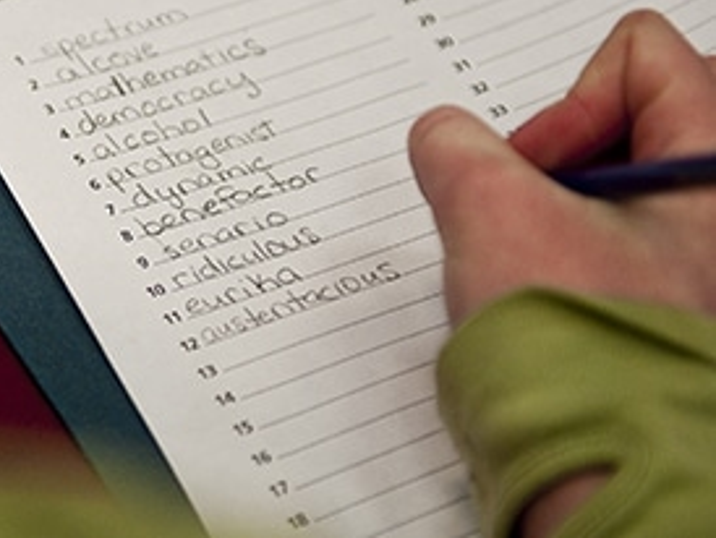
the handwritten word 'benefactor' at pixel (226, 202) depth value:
654 millimetres
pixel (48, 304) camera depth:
639 millimetres
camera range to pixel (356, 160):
662 millimetres
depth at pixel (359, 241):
647 millimetres
